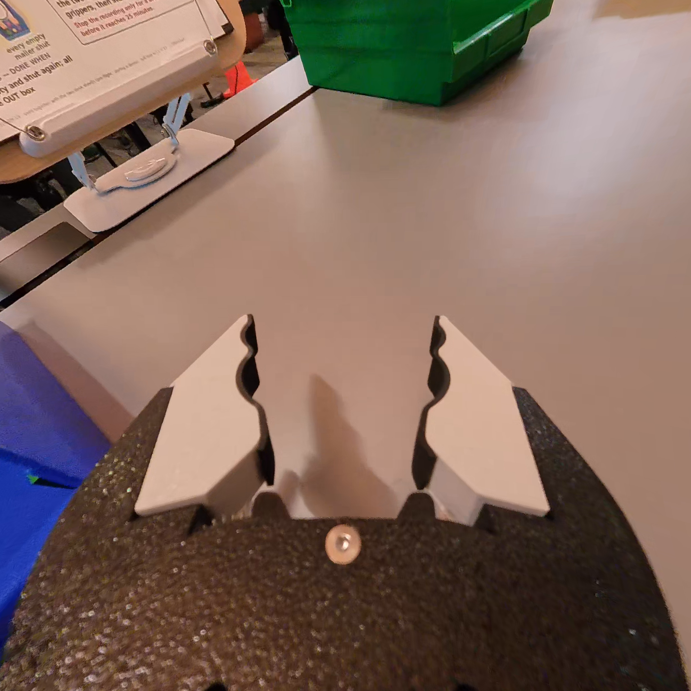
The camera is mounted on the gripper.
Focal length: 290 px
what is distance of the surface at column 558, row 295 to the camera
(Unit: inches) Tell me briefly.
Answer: About 7.4 inches from the camera.
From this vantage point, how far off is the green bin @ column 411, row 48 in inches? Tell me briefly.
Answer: The camera is 13.0 inches from the green bin @ column 411, row 48.
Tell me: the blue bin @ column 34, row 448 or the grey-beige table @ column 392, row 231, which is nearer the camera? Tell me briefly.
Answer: That would be the blue bin.
